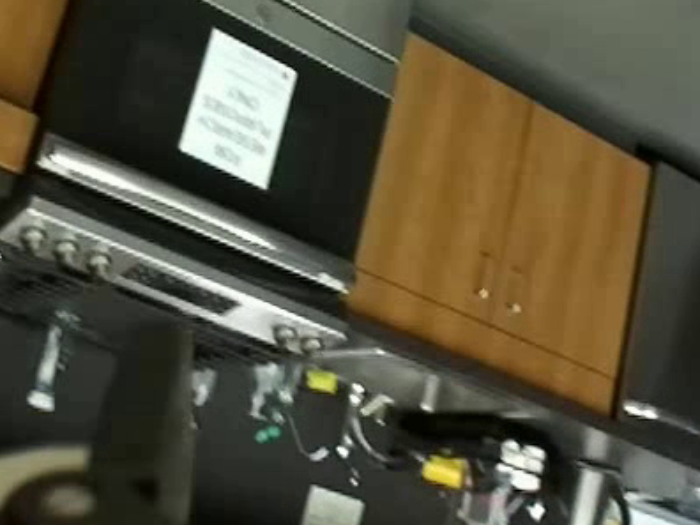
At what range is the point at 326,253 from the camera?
2.91 m

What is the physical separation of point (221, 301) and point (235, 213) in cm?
21.0

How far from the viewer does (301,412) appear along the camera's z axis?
11.856 feet

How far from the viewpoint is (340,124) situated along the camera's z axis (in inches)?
118.75

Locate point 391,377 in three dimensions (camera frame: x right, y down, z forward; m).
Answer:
(0.105, 0.294, 3.331)

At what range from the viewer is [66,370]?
323.6cm

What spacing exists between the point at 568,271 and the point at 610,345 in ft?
0.82

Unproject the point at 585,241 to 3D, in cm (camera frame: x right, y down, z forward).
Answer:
(64.9, -6.0, 360.0)

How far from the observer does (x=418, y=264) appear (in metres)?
3.21

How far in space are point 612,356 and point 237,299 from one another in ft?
4.13

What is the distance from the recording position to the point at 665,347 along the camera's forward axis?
147.86 inches

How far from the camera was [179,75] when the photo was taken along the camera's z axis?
2.75 metres

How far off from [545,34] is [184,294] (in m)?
1.16

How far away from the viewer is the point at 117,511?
0.11 metres

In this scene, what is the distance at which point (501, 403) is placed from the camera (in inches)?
134.43

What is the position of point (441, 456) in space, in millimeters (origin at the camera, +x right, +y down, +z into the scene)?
(256, 551, 3700)
